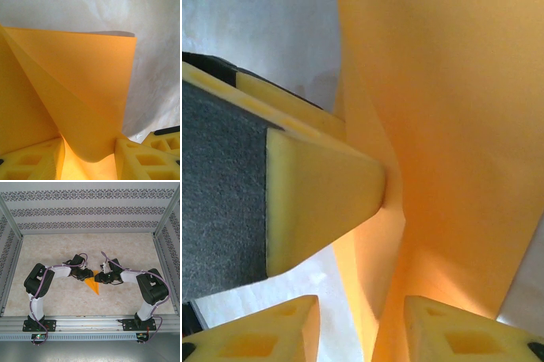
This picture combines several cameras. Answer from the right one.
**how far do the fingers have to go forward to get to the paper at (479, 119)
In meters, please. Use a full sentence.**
The forward offset of the paper at (479, 119) from the gripper's fingertips along the gripper's pointing direction is 0.025 m.

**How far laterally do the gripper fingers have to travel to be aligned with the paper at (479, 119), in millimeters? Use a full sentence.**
With respect to the gripper tips, the lateral displacement of the paper at (479, 119) is 35 mm to the right.

